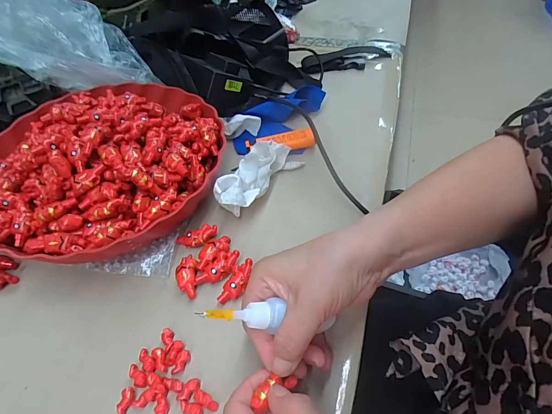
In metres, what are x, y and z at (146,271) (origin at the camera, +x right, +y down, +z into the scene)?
(-0.119, 0.059, 0.316)

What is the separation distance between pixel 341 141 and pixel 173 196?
0.223m

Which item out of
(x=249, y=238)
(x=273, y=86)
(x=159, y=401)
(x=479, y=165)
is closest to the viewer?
(x=159, y=401)

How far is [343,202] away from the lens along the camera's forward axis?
36.4 centimetres

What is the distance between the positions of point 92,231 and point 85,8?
300 millimetres

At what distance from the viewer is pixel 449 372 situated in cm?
31.8

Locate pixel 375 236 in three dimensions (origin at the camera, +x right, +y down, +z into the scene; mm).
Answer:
(69, 20, 237)

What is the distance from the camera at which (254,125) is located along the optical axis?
0.429m

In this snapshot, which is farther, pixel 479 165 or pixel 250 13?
pixel 250 13

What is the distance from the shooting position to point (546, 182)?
26.5cm

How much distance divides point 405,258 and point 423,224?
2.9cm

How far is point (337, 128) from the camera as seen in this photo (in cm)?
43.7

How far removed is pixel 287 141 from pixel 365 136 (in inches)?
4.08

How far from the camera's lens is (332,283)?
0.217m

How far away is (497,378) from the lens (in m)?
0.210

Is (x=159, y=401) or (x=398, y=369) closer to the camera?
(x=159, y=401)

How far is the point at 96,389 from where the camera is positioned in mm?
255

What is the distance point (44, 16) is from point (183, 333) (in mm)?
381

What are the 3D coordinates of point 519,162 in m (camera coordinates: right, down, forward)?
(0.195, -0.035, 0.276)

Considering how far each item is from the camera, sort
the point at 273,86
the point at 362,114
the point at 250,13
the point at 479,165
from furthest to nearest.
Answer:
the point at 250,13 > the point at 273,86 > the point at 362,114 > the point at 479,165

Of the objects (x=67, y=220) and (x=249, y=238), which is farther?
(x=249, y=238)

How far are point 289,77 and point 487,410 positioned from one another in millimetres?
428

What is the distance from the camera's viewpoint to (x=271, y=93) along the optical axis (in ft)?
1.479
